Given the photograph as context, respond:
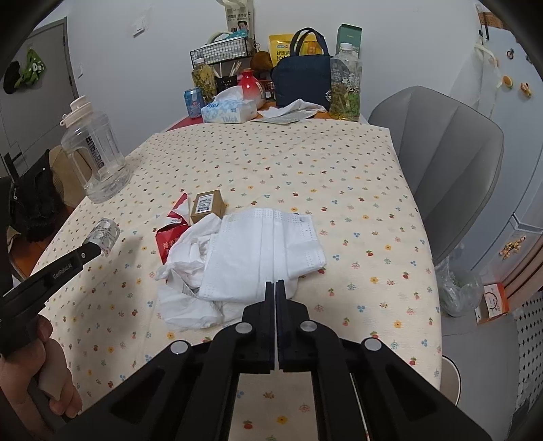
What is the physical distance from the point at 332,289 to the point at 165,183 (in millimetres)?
323

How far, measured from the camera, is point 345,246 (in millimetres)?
211

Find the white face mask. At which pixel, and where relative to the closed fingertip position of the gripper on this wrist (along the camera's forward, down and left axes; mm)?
(272,251), offset (42, -21, 1)

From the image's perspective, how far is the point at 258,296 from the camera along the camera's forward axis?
147mm

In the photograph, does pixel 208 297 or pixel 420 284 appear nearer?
pixel 208 297

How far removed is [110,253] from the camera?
0.231 meters

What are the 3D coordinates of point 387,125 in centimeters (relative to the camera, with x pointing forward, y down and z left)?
(53.4, -34.9, -37.7)

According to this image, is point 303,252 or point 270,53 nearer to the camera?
point 303,252

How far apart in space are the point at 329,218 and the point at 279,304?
16.7 cm

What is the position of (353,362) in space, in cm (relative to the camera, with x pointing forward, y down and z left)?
(6.1, 4.7, -3.0)

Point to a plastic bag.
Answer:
[455, 288]

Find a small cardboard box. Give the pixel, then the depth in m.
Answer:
[207, 205], 0.228 m

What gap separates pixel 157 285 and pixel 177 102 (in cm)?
108.4

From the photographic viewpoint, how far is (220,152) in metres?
0.388

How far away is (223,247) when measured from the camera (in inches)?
7.15

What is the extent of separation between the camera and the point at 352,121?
1.470 ft

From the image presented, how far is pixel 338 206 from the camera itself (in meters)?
0.254

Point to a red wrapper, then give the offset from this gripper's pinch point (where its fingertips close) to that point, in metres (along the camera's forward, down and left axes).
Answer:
(168,243), offset (0.082, -0.025, 0.115)

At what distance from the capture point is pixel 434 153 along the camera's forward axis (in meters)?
0.444

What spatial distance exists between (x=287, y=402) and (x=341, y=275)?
0.406 ft
